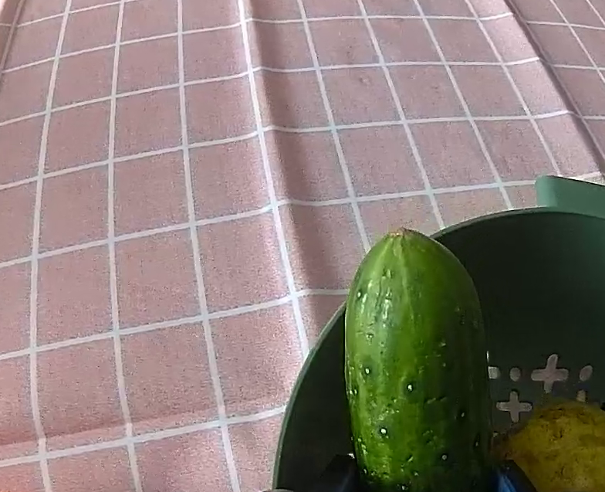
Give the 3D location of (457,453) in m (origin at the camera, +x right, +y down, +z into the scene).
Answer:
(0.034, 0.047, 0.120)

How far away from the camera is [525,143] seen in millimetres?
300

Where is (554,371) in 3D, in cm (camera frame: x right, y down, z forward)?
(10.5, 5.2, 22.1)

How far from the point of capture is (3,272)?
0.810 ft

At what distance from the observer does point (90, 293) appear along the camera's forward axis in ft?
0.79

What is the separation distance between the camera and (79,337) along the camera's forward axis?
23.1 cm

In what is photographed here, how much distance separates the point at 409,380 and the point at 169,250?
161 millimetres

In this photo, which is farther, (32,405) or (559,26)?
(559,26)

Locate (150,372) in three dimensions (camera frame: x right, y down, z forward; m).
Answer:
(-0.063, 0.049, 0.225)

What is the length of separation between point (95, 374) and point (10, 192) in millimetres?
114

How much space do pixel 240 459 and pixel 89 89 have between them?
0.722 ft

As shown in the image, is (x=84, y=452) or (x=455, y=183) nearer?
(x=84, y=452)

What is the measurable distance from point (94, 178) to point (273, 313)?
0.12m

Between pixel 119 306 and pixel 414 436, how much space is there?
15.9 cm

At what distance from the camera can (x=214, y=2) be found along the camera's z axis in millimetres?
349

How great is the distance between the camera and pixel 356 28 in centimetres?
34.1

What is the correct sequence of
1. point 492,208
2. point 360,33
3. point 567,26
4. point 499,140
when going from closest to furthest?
1. point 492,208
2. point 499,140
3. point 360,33
4. point 567,26

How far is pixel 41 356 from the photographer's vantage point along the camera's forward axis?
22.6 cm

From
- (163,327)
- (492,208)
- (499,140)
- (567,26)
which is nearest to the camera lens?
(163,327)

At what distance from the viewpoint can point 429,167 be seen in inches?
11.25

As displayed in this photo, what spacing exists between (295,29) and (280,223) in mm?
145

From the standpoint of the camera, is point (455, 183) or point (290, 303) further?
point (455, 183)

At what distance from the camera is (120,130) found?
290 millimetres
